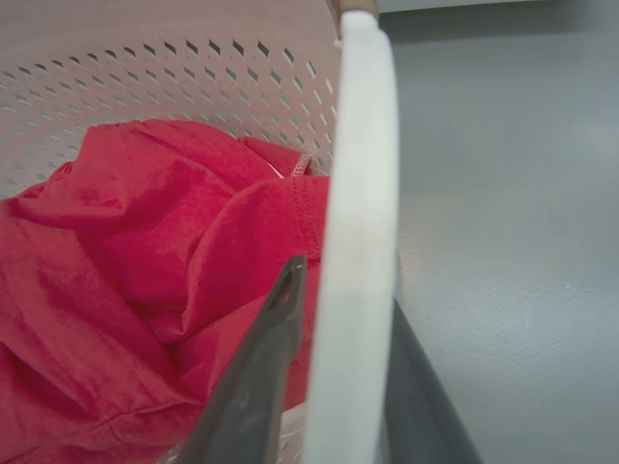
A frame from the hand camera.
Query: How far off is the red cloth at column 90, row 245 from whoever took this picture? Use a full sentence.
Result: The z-distance from the camera to the red cloth at column 90, row 245 is 6.9 in.
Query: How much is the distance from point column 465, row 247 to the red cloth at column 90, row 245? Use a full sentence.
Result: The distance separating point column 465, row 247 and the red cloth at column 90, row 245 is roughly 8.2 in.
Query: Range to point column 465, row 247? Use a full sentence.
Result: Relative to the camera, point column 465, row 247 sits at a depth of 7.4 in.
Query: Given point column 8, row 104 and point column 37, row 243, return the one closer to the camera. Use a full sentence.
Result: Between point column 8, row 104 and point column 37, row 243, the lens is nearest to point column 37, row 243.
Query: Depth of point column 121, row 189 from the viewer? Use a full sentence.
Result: Looking through the camera, point column 121, row 189 is about 6.9 in away.
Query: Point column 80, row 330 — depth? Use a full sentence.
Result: The estimated depth of point column 80, row 330 from the camera is 5.8 in.
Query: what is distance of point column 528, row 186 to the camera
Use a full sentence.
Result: The camera depth at point column 528, row 186 is 7.3 in.
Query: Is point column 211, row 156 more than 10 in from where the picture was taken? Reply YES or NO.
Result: NO.
